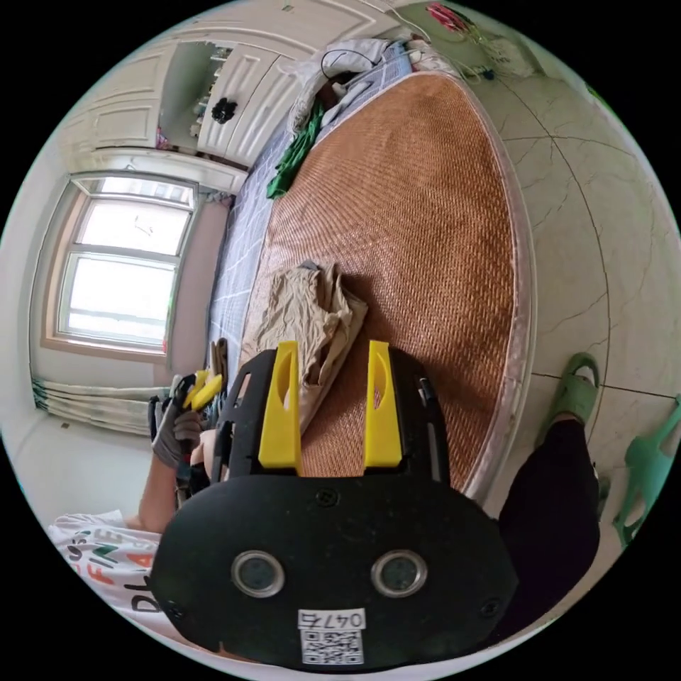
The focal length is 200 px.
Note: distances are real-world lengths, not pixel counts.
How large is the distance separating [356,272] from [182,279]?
2687mm

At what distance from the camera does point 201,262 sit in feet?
6.703

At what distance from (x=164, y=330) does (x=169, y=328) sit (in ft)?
1.230

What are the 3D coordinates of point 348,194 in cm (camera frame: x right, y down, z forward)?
(1.2, -30.9, 33.7)

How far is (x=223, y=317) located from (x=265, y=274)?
0.897 m

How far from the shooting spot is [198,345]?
2170mm

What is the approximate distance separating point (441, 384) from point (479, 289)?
100mm

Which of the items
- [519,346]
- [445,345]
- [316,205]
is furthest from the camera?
[316,205]

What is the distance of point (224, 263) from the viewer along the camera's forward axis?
5.997 ft

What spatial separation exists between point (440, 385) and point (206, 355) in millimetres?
2681

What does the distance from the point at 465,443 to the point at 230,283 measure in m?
1.624

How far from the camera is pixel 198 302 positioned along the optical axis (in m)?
2.101

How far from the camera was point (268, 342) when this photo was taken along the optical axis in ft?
1.530

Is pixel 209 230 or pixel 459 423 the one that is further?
pixel 209 230

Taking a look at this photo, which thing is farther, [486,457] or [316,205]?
[316,205]

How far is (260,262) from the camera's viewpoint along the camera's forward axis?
0.746 m

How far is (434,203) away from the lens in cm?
19.5

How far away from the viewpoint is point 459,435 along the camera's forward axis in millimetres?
163

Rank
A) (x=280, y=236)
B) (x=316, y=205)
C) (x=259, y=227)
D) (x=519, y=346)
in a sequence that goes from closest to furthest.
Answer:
(x=519, y=346), (x=316, y=205), (x=280, y=236), (x=259, y=227)

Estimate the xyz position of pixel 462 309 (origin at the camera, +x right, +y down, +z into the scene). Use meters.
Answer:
(0.115, -0.036, 0.171)

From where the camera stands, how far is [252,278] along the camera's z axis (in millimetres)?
819

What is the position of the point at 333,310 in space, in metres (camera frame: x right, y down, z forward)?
(-0.013, -0.052, 0.279)

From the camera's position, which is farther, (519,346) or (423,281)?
(423,281)
